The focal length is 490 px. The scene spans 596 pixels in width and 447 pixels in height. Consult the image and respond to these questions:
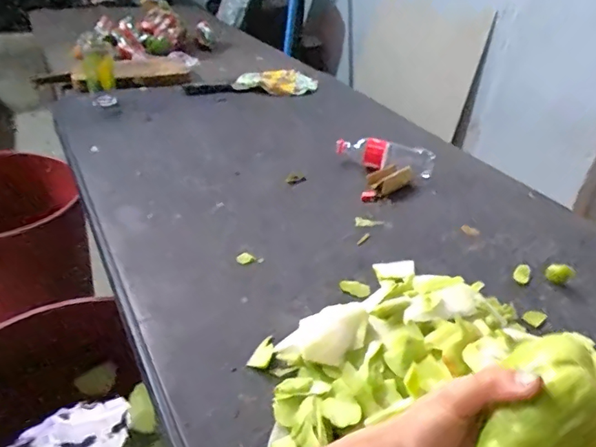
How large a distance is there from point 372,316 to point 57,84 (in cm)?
118.1

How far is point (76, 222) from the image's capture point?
42.00 inches

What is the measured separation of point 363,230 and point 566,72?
3.410ft

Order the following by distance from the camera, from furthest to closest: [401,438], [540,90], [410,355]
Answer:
1. [540,90]
2. [410,355]
3. [401,438]

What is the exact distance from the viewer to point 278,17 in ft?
7.470

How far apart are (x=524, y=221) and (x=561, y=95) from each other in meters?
0.830

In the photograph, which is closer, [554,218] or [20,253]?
[554,218]

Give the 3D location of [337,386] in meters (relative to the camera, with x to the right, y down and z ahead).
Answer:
(0.038, 0.156, 0.466)

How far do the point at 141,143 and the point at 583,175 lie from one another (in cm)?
123.3

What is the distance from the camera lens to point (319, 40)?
8.065ft

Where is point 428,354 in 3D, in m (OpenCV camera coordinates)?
(0.128, 0.129, 0.478)

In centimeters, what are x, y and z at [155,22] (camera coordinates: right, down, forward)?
(-45.2, -63.8, 154.5)

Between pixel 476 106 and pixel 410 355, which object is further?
pixel 476 106

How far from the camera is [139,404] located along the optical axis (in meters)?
0.864

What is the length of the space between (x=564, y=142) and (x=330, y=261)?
1.066 metres

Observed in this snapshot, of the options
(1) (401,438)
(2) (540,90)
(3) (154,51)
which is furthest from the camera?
(3) (154,51)

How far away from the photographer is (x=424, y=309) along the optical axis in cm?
50.9

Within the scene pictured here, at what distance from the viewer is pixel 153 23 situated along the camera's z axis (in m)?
1.560

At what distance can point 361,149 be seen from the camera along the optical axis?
0.935m

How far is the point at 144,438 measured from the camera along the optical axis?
82.3cm

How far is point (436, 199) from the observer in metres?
0.855

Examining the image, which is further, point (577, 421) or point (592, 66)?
point (592, 66)

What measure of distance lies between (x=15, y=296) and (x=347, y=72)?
2028mm
